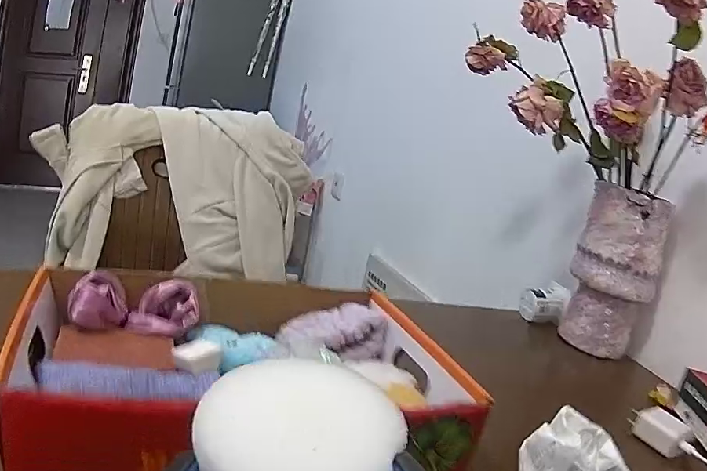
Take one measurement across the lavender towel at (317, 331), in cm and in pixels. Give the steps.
Actual span ~ 10.1 cm
Edges: (278, 331), (386, 331)
Apparent span = 386 - 278 = 108 px
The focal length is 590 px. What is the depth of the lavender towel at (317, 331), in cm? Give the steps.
Depth = focal length * actual span / apparent span = 590 * 10.1 / 108 = 55.2 cm
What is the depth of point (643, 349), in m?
0.769
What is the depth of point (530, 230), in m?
1.055
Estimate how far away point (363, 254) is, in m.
1.782
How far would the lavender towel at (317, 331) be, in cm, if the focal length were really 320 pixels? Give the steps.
Depth = focal length * actual span / apparent span = 320 * 10.1 / 108 = 29.9 cm
